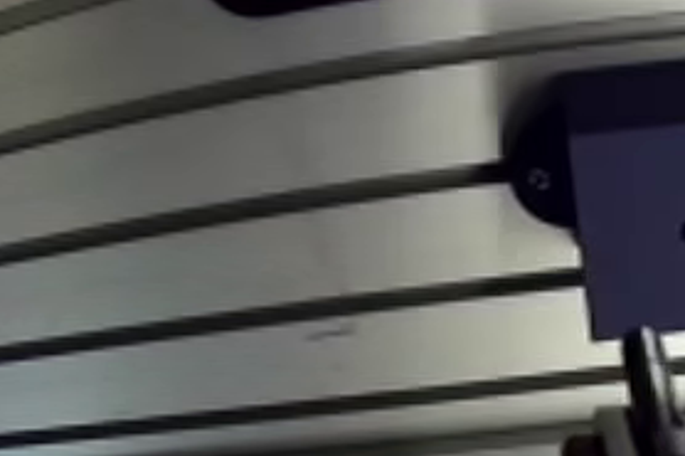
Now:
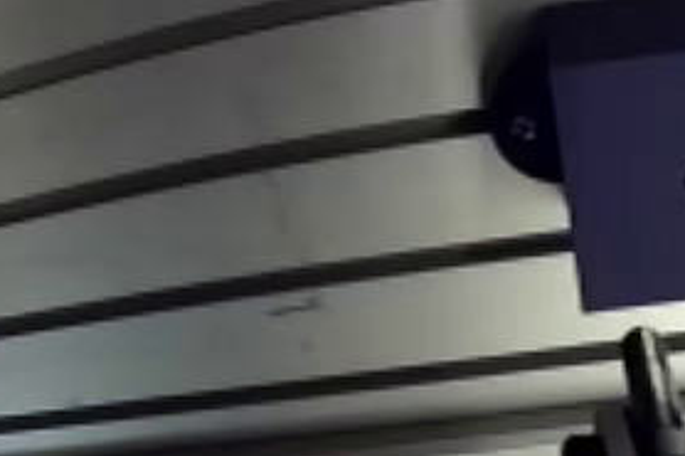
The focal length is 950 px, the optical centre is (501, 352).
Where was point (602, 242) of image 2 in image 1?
[610, 279]
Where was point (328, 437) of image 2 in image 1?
[354, 450]
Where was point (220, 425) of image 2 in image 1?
[255, 438]
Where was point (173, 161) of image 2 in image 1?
[224, 200]
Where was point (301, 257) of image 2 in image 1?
[337, 288]
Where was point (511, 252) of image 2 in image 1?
[527, 286]
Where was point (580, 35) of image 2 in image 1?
[593, 104]
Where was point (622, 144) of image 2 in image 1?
[628, 199]
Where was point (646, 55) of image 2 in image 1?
[651, 125]
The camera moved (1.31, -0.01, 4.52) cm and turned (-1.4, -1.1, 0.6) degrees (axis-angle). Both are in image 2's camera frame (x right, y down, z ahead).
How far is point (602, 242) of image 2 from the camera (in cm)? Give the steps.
Same point in image 1: (610, 279)
Lens distortion: small
Without the rotation = (610, 279) rotated by (1.4, 1.1, -0.6) degrees = (628, 254)
Shift in x = 628 - 602 = 26 px
Pixels from centre = 628 - 501 = 127 px
Depth = (focal length * move right - pixels from centre * move ahead) / shift = (950 * 1.31 - 127 * 4.52) / 26 = (1244.5 - 574.04) / 26 = 670.46 / 26 = 25.8 cm
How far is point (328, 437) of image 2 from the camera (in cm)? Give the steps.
Same point in image 1: (354, 450)
Lens distortion: small
Without the rotation = (354, 450) rotated by (1.4, 1.1, -0.6) degrees = (374, 428)
Shift in x = 374 - 328 = 46 px
Pixels from centre = 374 - 501 = -127 px
Depth = (focal length * move right - pixels from centre * move ahead) / shift = (950 * 1.31 - (-127) * 4.52) / 46 = (1244.5 - (-574.04)) / 46 = 1818.54 / 46 = 39.5 cm
